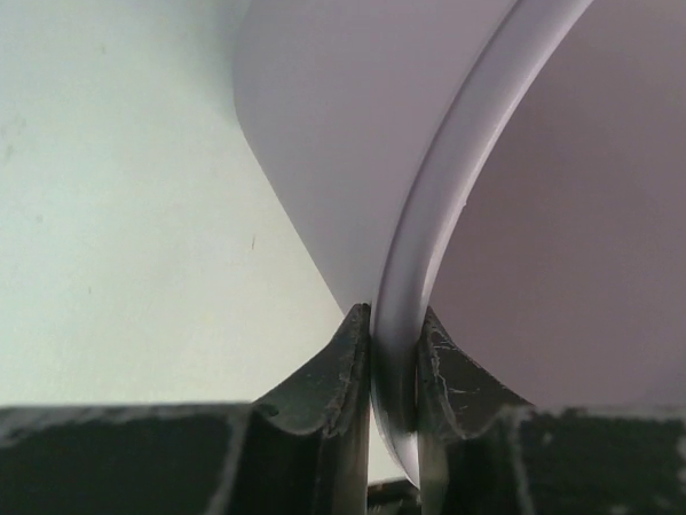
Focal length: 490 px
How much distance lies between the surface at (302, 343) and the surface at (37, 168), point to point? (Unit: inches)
About 10.2 inches
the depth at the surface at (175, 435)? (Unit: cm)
About 3.3 centimetres
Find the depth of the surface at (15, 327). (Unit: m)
About 0.336 metres
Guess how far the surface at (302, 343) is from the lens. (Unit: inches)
About 19.1 inches
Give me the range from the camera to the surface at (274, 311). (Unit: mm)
About 458 millimetres
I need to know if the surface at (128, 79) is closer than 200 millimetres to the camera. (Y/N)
N
